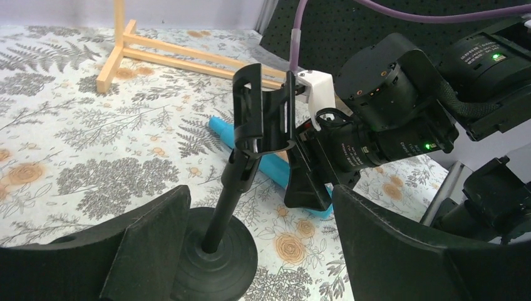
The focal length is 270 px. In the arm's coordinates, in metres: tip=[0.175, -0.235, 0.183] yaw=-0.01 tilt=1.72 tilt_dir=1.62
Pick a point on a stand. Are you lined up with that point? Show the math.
Stand: at (218, 260)
Spot straight below the gripper: below the image
Error right in the image ≈ 0.005 m
Error up in the image ≈ 0.035 m
Image right, in the arm's axes = (cos(yaw), sin(yaw)) = (cos(-0.01), sin(-0.01)) = (1.000, -0.010)
Image up, in the arm's axes = (-sin(yaw), cos(yaw)) = (0.010, 1.000)
Move = error right × image right + error up × image up = 0.005 × (1.000, -0.010) + 0.035 × (0.010, 1.000) = (0.005, 0.035) m
Goal = tip + move = (0.175, -0.235) + (0.005, 0.035) = (0.180, -0.200) m
Length of the move = √(0.005² + 0.035²) = 0.035 m
Lined up (within 0.02 m)? 0.035 ≥ 0.02, so no
